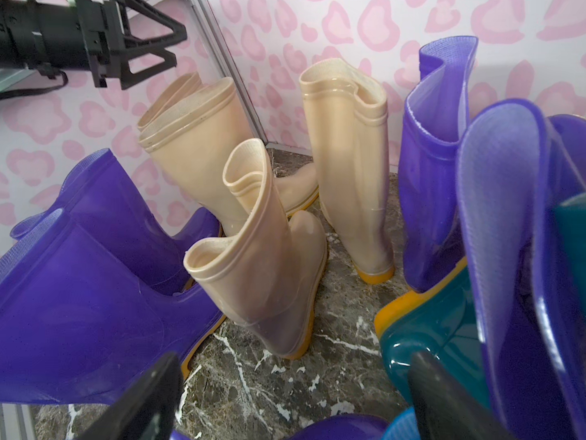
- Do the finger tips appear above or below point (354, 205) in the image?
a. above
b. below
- b
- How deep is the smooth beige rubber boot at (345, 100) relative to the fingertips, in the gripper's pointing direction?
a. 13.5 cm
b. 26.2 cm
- b
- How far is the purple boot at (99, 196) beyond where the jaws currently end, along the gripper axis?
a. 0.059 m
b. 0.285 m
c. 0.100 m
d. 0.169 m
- b
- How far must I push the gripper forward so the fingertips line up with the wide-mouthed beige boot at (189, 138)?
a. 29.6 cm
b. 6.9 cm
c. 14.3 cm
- a
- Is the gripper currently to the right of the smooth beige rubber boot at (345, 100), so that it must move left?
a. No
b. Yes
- a
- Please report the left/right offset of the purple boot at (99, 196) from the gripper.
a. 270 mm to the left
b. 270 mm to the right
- a
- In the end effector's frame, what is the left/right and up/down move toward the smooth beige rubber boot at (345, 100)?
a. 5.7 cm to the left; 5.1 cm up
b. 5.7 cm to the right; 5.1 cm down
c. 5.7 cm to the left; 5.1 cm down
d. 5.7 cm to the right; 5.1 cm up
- d
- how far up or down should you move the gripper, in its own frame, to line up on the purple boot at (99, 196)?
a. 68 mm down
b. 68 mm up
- a
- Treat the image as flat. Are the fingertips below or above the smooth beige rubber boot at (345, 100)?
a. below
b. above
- a
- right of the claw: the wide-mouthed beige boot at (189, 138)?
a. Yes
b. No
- b
